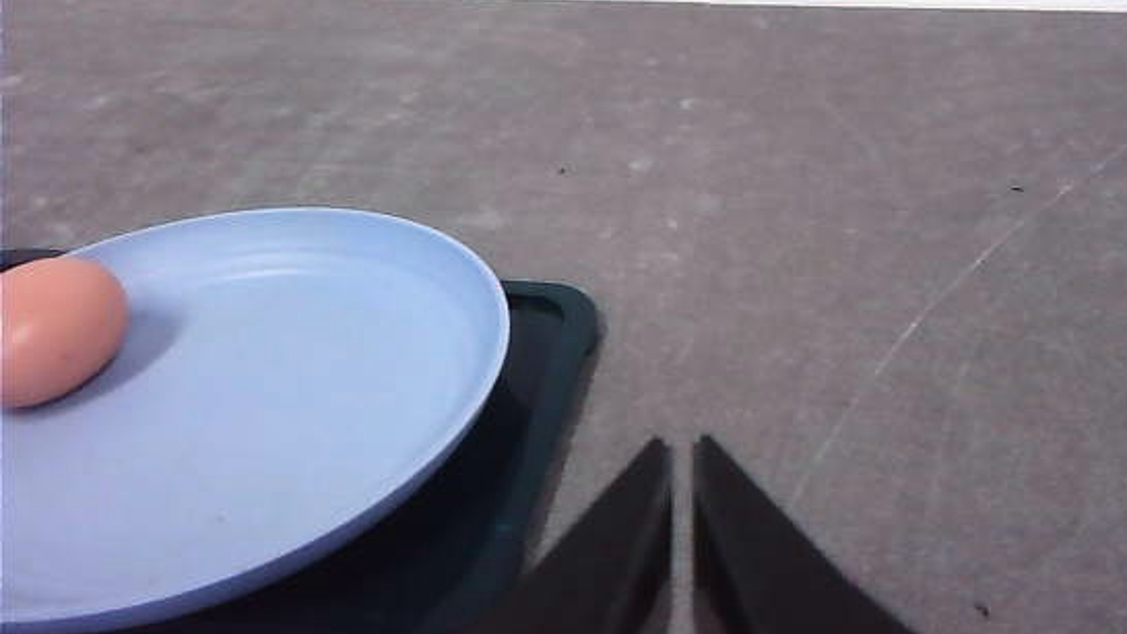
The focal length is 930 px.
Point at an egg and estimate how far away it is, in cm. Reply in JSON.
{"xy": [56, 331], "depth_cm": 30.3}
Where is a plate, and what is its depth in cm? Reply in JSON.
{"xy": [310, 430], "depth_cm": 30.4}
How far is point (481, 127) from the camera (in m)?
0.53
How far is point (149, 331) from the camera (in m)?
0.35
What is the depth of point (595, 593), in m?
0.08
